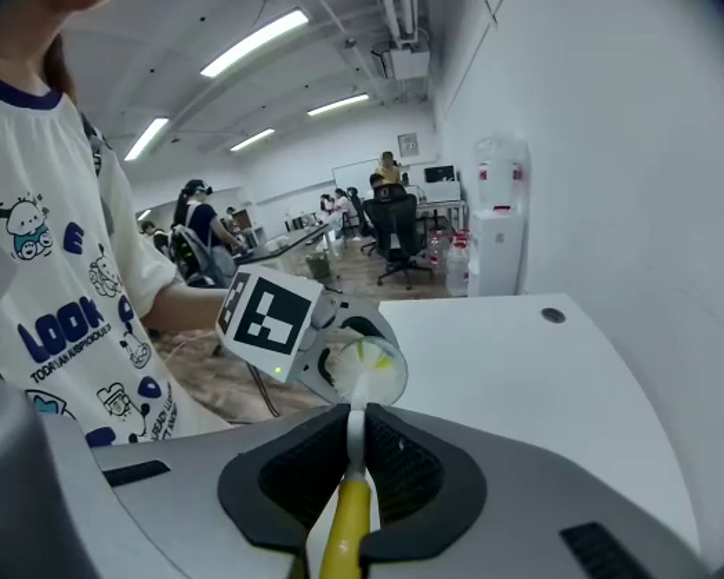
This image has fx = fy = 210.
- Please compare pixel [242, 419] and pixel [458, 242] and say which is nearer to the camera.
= pixel [242, 419]
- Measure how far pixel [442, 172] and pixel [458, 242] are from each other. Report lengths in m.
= 1.56
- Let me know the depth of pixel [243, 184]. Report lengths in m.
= 5.27
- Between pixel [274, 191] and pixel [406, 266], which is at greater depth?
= pixel [274, 191]
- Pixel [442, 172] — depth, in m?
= 2.73
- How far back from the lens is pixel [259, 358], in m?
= 0.15
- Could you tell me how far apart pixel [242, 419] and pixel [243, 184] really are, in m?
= 6.26
